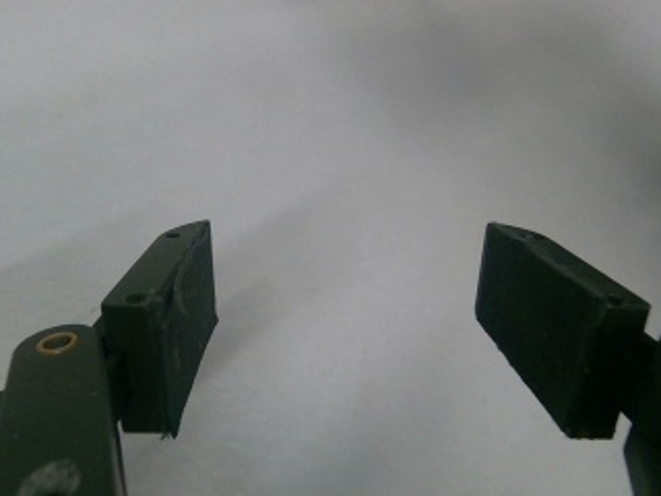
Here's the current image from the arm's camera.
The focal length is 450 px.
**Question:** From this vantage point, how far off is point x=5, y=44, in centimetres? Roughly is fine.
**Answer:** I'd estimate 14 cm.

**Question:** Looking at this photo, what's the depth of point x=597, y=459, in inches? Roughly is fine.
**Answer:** I'd estimate 7 in.

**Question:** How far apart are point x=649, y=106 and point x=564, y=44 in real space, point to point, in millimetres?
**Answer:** 71 mm

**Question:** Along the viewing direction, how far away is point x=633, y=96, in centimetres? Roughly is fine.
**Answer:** 30 cm from the camera.

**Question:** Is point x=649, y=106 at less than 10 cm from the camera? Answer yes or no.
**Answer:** No

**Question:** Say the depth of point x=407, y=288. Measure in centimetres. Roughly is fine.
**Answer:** About 17 cm.

